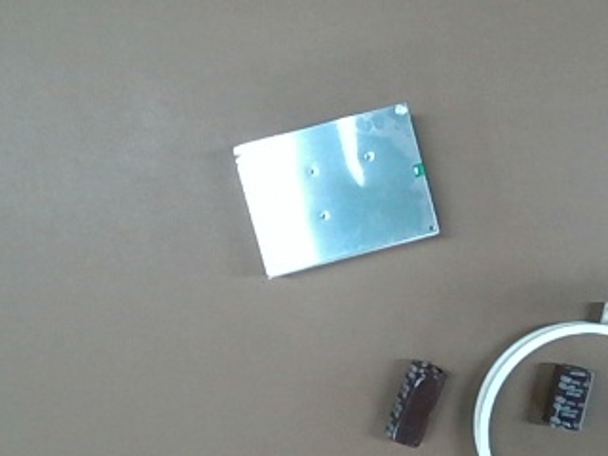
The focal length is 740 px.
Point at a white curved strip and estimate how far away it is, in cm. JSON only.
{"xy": [607, 325], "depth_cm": 56.3}
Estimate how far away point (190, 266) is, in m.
0.57
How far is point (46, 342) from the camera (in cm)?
57.3
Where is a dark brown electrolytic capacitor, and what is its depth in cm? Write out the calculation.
Location: (417, 399)
Opposite edges: (400, 441), (430, 365)
Size in the image = sqrt((430 - 400)**2 + (441 - 365)**2) = 82 px
True size ~ 6.2 cm
Depth = focal length * true size / size in the image = 740 * 6.2 / 82 = 56.0 cm
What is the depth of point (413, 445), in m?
0.56
